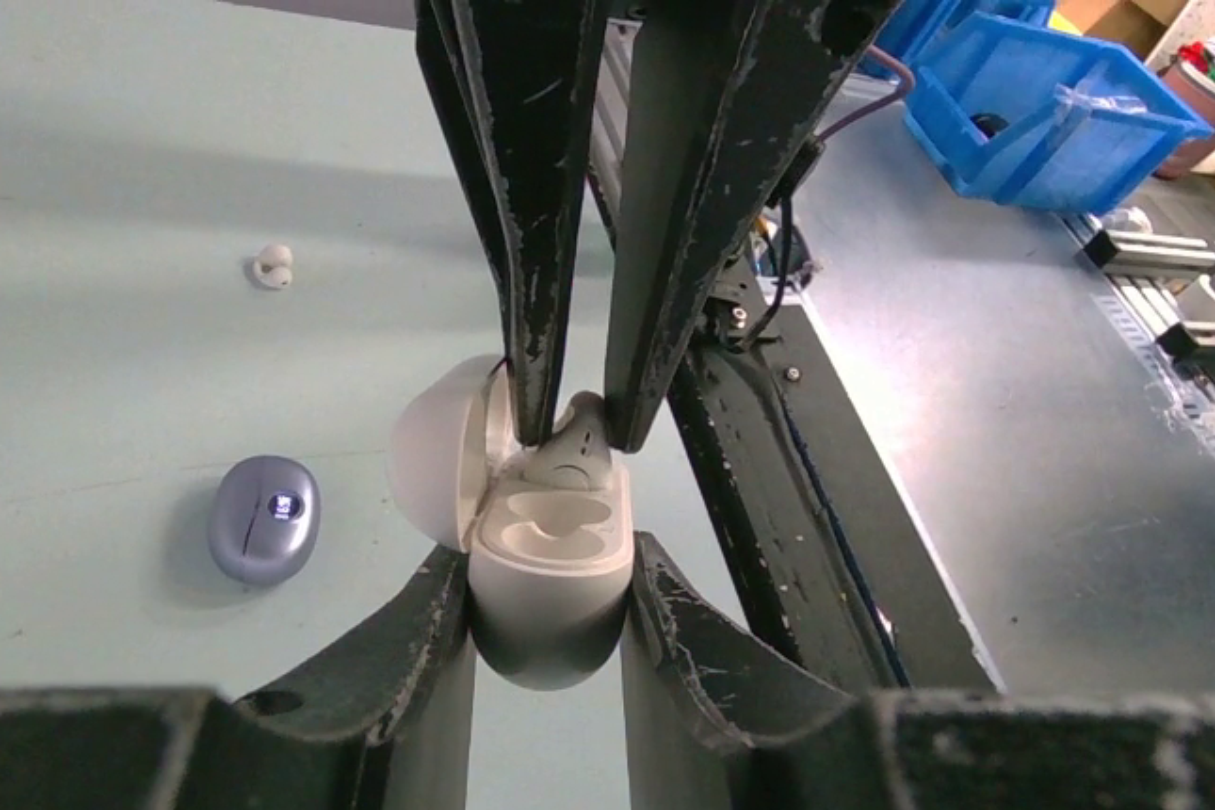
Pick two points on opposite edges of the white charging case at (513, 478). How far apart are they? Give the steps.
Physical size: about 4.9 cm
Endpoints: (452, 370), (612, 650)
Size in pixels = sqrt((612 - 452)^2 + (650 - 370)^2) = 322 px
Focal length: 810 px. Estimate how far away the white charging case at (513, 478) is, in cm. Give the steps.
Depth = focal length * physical size / size in pixels = 810 * 4.9 / 322 = 12.3 cm
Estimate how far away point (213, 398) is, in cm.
42.6
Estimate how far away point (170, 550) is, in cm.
37.3
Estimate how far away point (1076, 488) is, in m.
0.583
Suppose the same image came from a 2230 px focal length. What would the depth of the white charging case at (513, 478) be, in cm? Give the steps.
Depth = focal length * physical size / size in pixels = 2230 * 4.9 / 322 = 33.9 cm
